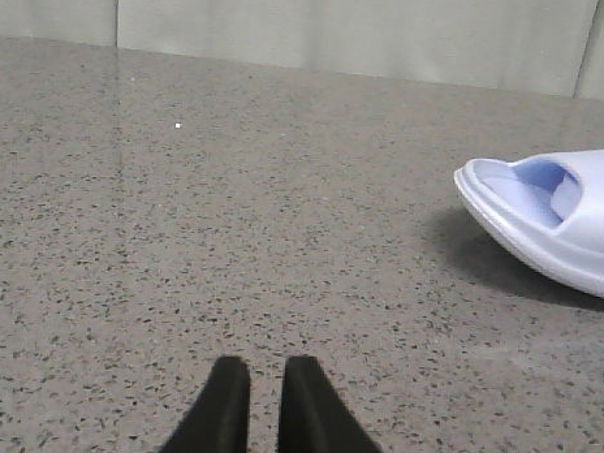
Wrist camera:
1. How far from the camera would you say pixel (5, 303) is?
about 0.24 m
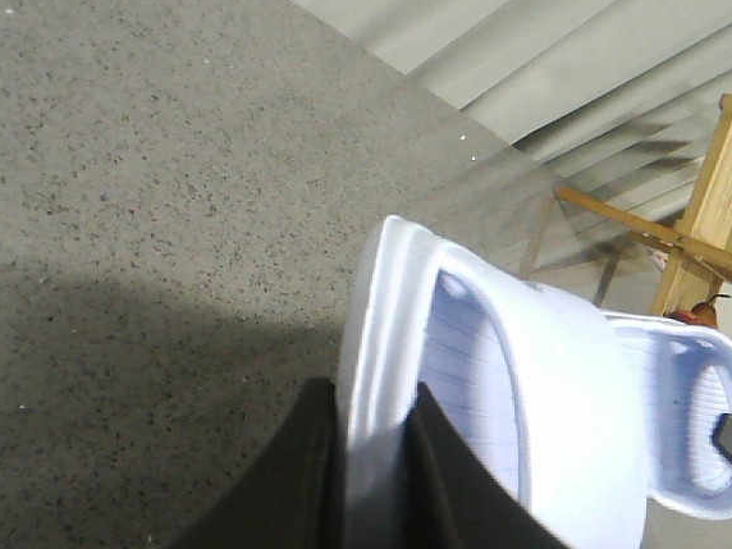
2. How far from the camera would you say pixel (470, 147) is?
about 0.73 m
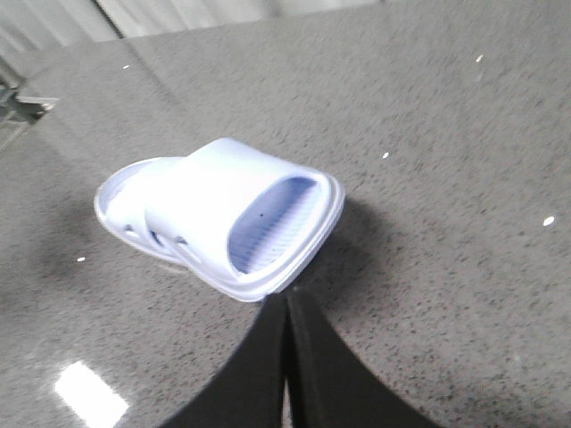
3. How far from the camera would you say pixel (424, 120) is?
about 0.36 m
